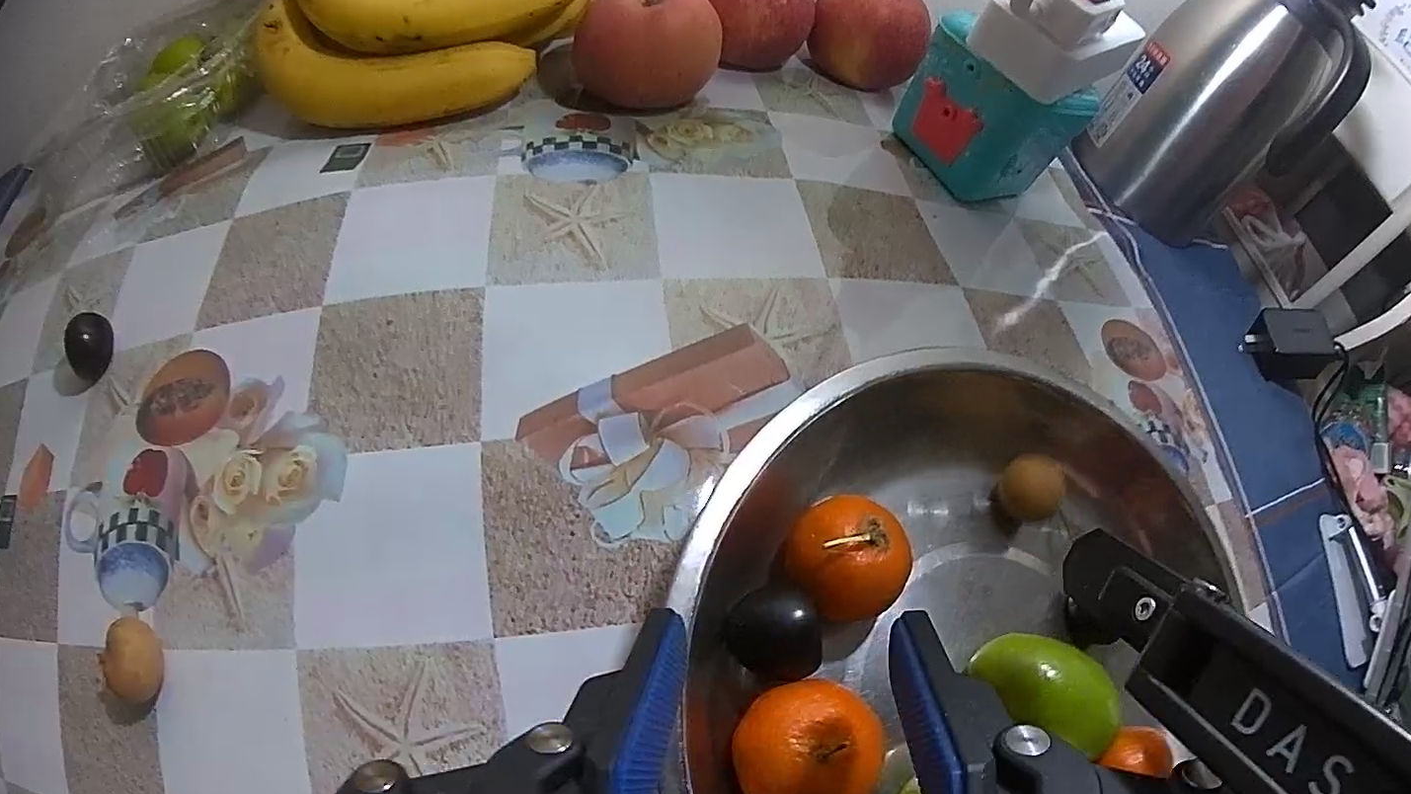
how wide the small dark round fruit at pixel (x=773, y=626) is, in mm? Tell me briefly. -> Looks like 25 mm.
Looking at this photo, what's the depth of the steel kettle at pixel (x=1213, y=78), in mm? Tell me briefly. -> 268 mm.
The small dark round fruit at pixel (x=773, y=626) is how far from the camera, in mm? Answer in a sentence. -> The camera is 153 mm from the small dark round fruit at pixel (x=773, y=626).
